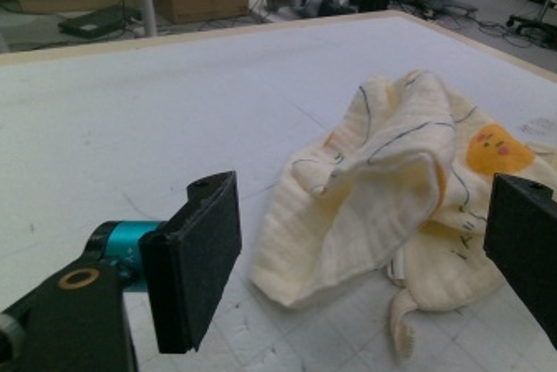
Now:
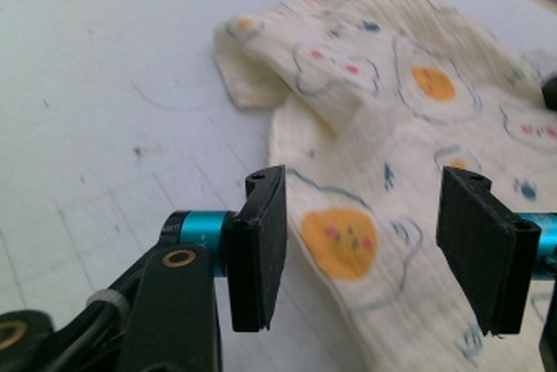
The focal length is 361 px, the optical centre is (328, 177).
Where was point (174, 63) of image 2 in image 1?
[170, 169]
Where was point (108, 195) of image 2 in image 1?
hidden
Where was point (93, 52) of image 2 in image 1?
[88, 164]
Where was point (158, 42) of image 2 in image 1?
[154, 147]
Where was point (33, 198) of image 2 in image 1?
hidden
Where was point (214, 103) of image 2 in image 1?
hidden
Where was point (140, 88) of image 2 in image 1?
[133, 200]
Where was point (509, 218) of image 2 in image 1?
on the gripper
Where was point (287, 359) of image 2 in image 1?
out of view
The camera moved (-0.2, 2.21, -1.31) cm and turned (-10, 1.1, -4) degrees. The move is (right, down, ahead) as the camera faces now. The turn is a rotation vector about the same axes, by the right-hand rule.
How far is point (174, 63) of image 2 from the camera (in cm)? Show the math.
Match in image 1: (170, 169)
Lens distortion: small
Without the rotation = (170, 169) rotated by (10, -1.1, 4) degrees = (161, 93)
Disparity in y = 93 - 63 = 30 px
Pixels from centre = 93 - 177 = -84 px
Depth = (focal length * move down - pixels from centre * move ahead) / disparity = (361 * 2.21 - (-84) * (-1.31)) / 30 = (797.81 - 110.04) / 30 = 687.77 / 30 = 22.9 cm
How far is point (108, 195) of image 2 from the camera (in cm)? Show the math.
Match in image 1: hidden, so can't triangulate
Estimated depth ≈ 16.1 cm
